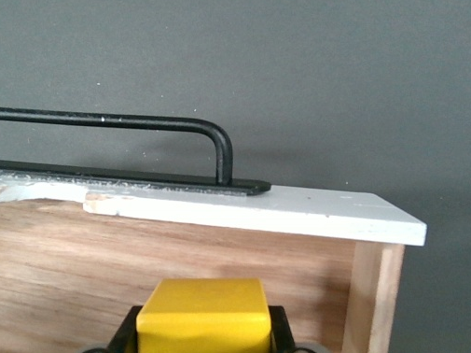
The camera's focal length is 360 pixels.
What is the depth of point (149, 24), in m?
0.31
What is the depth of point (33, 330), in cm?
24.6
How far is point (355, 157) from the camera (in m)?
0.31
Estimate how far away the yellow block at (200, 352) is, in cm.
12.9
